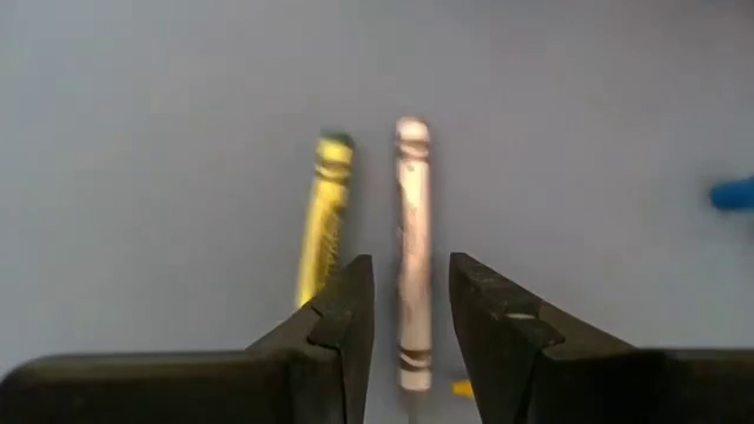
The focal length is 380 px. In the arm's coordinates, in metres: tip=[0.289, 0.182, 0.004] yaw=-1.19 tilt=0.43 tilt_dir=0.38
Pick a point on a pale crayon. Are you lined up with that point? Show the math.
Pale crayon: at (411, 237)
Spot straight below the gripper: (413, 276)
Error right in the image ≈ 0.000 m
Error up in the image ≈ 0.011 m
Image right, in the arm's axes = (cos(yaw), sin(yaw)) = (cos(-1.19), sin(-1.19)) = (0.372, -0.928)
Image up, in the arm's axes = (-sin(yaw), cos(yaw)) = (0.928, 0.372)
Move = error right × image right + error up × image up = 0.000 × (0.372, -0.928) + 0.011 × (0.928, 0.372) = (0.010, 0.004) m
New position = tip + move = (0.289, 0.182) + (0.010, 0.004) = (0.299, 0.186) m
Length of the move = √(0.010² + 0.004²) = 0.011 m
Lined up (within 0.02 m)? 0.011 < 0.02, so yes
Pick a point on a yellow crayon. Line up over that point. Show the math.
Yellow crayon: at (321, 224)
Spot straight below the gripper: (413, 276)
Error right in the image ≈ -0.026 m
Error up in the image ≈ 0.015 m
Image right, in the arm's axes = (cos(yaw), sin(yaw)) = (cos(-1.19), sin(-1.19)) = (0.372, -0.928)
Image up, in the arm's axes = (-sin(yaw), cos(yaw)) = (0.928, 0.372)
Move = error right × image right + error up × image up = -0.026 × (0.372, -0.928) + 0.015 × (0.928, 0.372) = (0.004, 0.030) m
New position = tip + move = (0.289, 0.182) + (0.004, 0.030) = (0.293, 0.212) m
Length of the move = √(0.004² + 0.030²) = 0.030 m
Lined up before moving (within 0.02 m)? 0.030 ≥ 0.02, so no
